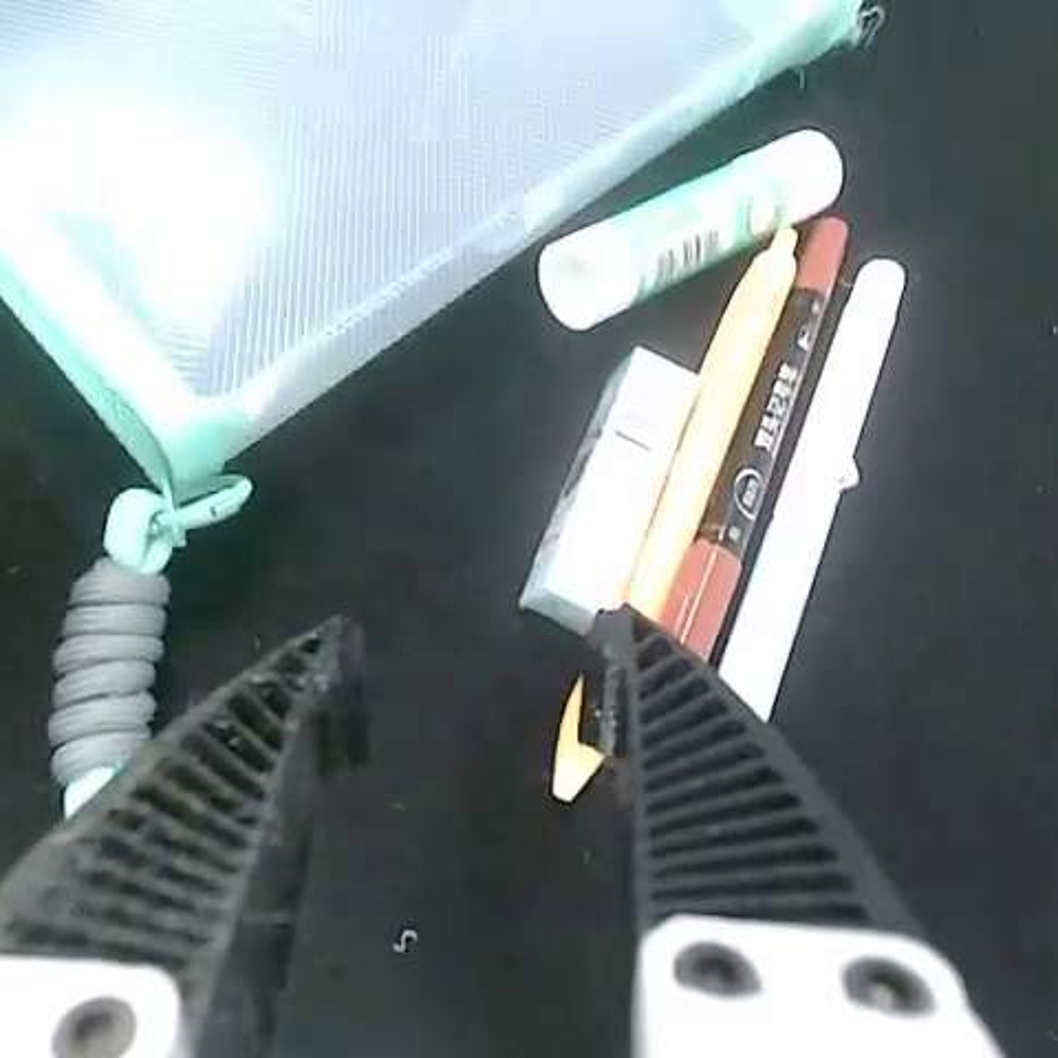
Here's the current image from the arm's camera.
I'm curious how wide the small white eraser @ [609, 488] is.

Around 1.8 centimetres

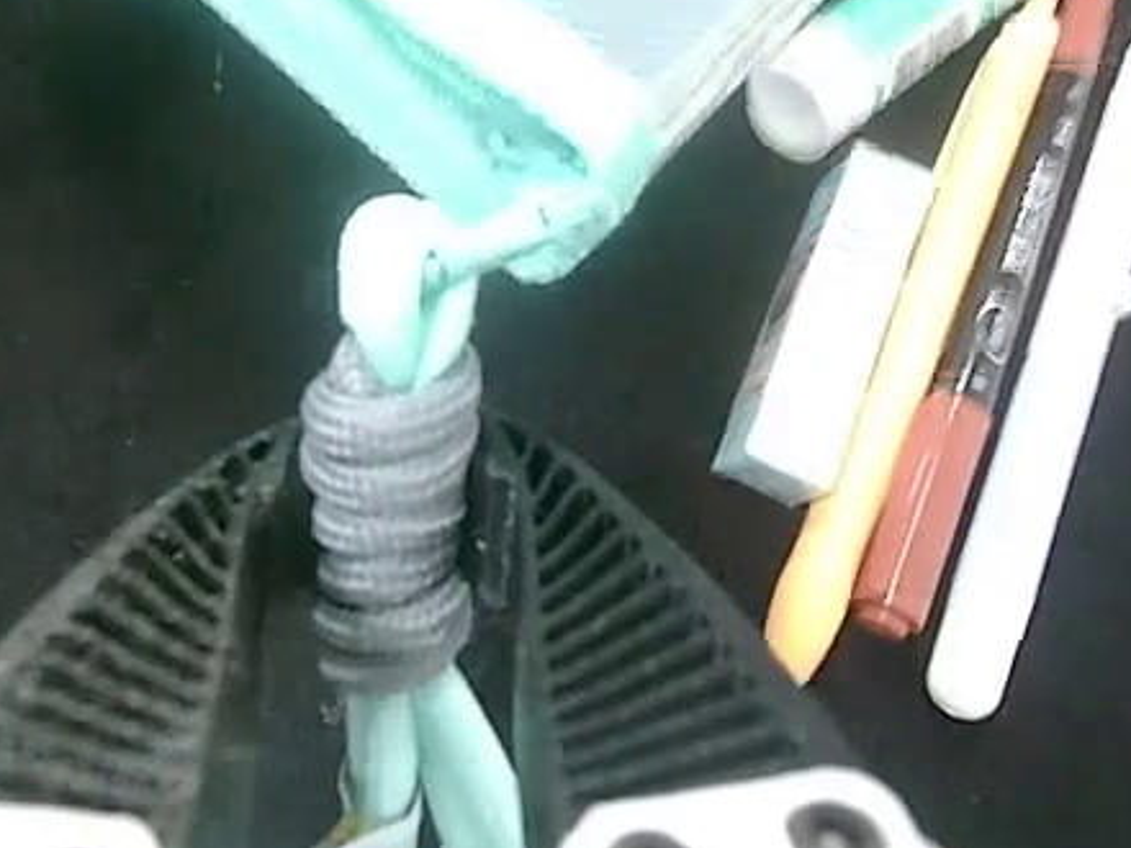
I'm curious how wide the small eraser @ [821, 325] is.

Around 1.9 centimetres

